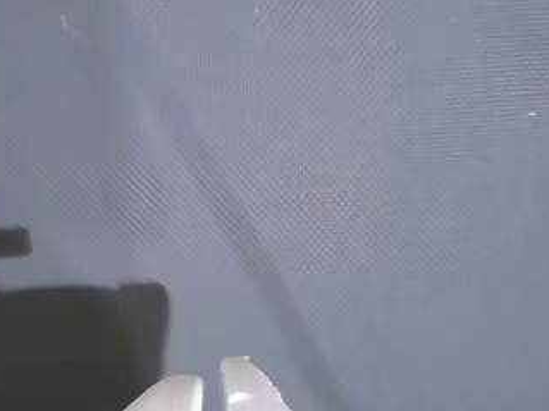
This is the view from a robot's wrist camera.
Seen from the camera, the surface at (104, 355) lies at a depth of 129 millimeters.
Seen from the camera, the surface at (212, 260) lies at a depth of 131 millimeters.
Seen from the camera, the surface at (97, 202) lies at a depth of 123 millimeters.
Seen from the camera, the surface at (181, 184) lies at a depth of 127 millimeters.
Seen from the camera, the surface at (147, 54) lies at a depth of 120 millimeters.
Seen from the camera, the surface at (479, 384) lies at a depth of 150 millimeters.
